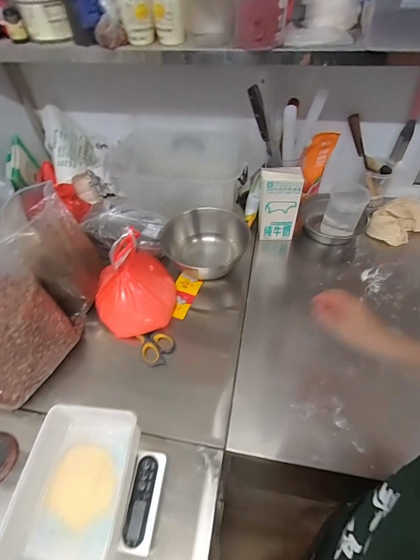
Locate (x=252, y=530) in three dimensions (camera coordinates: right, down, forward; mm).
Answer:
(157, 920, 1149)

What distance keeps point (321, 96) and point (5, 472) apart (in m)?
0.980

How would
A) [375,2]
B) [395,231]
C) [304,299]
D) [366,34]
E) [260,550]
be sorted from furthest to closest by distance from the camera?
[260,550], [395,231], [304,299], [366,34], [375,2]

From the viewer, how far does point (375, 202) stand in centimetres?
90.6

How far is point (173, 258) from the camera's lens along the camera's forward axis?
0.748m

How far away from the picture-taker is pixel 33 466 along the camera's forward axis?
474 mm

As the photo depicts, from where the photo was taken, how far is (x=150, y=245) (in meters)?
0.803

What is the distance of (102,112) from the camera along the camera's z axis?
933 mm

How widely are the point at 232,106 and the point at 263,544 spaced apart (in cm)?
142.8

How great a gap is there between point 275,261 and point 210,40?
22.64 inches

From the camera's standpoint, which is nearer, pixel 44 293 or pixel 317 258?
pixel 44 293

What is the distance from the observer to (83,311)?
2.406 feet

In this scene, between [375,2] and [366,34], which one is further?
[366,34]

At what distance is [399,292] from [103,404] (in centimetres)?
75.1

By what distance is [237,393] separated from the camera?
611mm

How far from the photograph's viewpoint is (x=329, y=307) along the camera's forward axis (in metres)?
0.536

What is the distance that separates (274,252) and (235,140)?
34.1cm

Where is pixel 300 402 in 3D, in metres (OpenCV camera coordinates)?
(0.176, 0.239, 0.610)

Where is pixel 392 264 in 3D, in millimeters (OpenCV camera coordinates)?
(480, -42, 821)

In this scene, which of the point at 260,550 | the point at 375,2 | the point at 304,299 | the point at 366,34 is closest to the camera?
the point at 375,2

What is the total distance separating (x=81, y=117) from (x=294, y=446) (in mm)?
1048

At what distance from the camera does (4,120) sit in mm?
907
